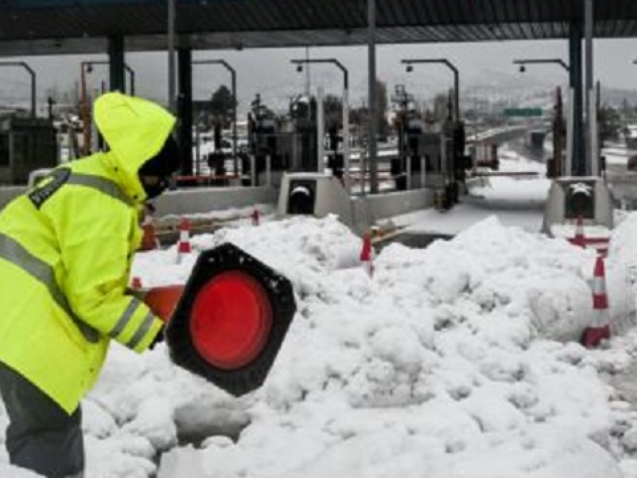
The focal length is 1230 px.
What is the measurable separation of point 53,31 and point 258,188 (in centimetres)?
960

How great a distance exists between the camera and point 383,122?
79443 mm

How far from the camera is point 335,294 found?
10435mm

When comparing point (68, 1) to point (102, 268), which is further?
point (68, 1)

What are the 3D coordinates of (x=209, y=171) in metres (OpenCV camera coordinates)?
(-4.87, -3.03, 54.92)

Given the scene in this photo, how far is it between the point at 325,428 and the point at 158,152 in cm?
310

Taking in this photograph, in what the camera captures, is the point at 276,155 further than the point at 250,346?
Yes

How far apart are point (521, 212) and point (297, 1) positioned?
9477mm

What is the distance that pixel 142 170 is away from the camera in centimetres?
457

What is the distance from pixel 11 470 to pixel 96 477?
8.80ft

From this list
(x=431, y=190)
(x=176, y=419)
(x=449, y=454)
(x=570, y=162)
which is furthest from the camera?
(x=431, y=190)

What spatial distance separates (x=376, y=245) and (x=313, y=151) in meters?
20.9

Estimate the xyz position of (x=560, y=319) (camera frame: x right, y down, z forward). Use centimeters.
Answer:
(223, 74, 1145)

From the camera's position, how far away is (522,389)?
8.33 m

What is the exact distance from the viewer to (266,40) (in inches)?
1839

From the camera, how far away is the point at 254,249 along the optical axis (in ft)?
47.1

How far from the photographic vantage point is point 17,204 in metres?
4.80

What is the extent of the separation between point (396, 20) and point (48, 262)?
116ft

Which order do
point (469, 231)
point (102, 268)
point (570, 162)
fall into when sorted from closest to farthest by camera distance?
point (102, 268)
point (469, 231)
point (570, 162)

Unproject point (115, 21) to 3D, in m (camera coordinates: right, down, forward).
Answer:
(-6.47, -6.93, 38.75)

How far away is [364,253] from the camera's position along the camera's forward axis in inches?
526

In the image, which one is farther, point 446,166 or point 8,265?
point 446,166

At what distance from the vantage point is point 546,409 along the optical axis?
26.4 ft
